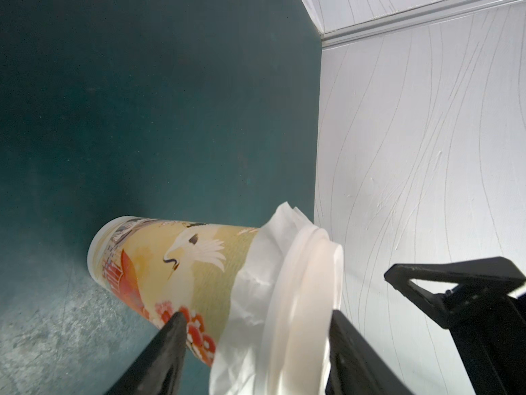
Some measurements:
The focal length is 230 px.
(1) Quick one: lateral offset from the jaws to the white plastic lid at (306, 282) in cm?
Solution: 2.0 centimeters right.
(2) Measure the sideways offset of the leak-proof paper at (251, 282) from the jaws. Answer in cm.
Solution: 0.2 centimeters left.
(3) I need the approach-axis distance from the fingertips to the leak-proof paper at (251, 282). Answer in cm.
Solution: 0.5 centimeters.
